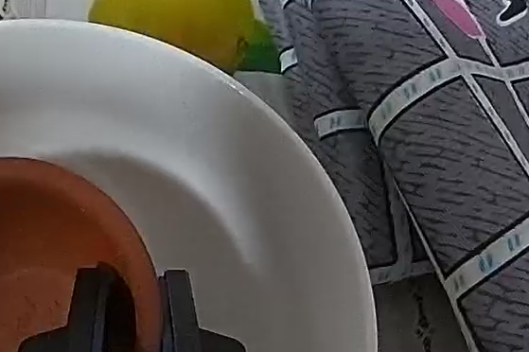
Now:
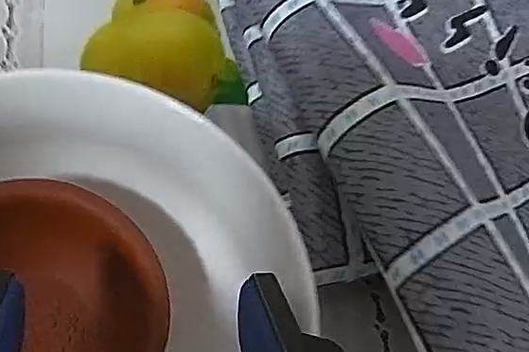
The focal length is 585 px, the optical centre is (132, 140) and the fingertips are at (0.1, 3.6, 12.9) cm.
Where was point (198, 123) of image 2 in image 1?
[229, 89]
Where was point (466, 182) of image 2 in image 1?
out of view
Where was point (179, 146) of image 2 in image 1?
[203, 116]
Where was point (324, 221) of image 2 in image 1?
[370, 213]
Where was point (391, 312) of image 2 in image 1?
[441, 320]
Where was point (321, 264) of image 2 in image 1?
[364, 262]
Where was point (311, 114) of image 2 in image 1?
[362, 86]
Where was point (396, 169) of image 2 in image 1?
[462, 157]
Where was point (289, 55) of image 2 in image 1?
[336, 16]
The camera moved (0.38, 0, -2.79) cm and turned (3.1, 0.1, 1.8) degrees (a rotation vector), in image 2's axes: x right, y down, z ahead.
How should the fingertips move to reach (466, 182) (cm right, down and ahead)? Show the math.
Match in image 1: out of view, so can't triangulate
Estimated depth: about 14.0 cm
Right of the camera: about 9.1 cm
Down from the camera: about 1.1 cm
From the fingertips = (right, down, depth) - fingertips = (9.1, 1.1, 14.0) - (0.1, 3.6, 12.9) = (9.0, -2.5, 1.1) cm
Between the fingers? no
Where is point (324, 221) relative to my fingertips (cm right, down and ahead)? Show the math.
Match in image 1: (370, 213)
Lens distortion: too large to triangulate
Estimated depth: about 16.5 cm
Right of the camera: about 5.7 cm
Down from the camera: about 2.4 cm
From the fingertips = (right, down, depth) - fingertips = (5.7, 2.4, 16.5) - (0.1, 3.6, 12.9) = (5.6, -1.2, 3.6) cm
Between the fingers? no
